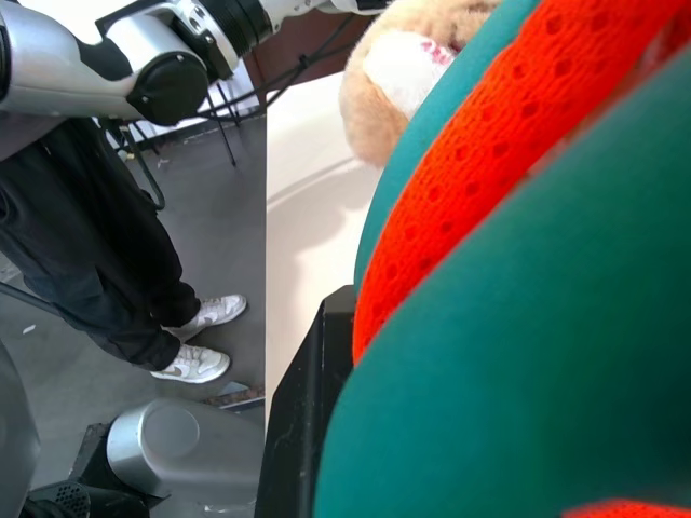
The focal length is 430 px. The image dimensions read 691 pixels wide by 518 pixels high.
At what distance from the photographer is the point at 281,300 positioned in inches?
12.97

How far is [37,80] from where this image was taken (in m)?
0.259

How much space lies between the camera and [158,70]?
0.292 meters

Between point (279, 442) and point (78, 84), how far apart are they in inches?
11.67

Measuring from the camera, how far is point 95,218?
860 mm

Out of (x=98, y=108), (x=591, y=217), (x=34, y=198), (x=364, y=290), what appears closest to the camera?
(x=591, y=217)

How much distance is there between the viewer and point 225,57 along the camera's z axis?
12.92 inches

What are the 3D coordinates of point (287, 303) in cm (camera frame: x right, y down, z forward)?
(-3.9, 3.5, 32.7)

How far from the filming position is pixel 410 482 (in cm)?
5.1

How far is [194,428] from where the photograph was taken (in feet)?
1.241

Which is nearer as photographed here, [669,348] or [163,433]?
[669,348]

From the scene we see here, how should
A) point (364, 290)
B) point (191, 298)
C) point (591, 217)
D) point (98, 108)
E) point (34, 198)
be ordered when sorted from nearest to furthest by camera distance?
point (591, 217) < point (364, 290) < point (98, 108) < point (34, 198) < point (191, 298)

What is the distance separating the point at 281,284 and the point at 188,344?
39.24 inches

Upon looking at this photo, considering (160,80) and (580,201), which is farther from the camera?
(160,80)

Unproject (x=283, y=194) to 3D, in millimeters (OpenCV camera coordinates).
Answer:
(-57, -65, 437)

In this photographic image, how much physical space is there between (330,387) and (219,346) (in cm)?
120.2

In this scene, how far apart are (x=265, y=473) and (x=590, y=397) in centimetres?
5.0

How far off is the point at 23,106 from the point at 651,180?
1.097ft

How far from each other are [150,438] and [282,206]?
9.30 inches

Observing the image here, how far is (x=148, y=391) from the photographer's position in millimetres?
1143

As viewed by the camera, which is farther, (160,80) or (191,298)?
(191,298)

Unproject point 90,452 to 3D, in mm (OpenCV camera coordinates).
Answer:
(-208, 163, 351)

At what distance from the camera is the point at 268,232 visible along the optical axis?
0.396 metres
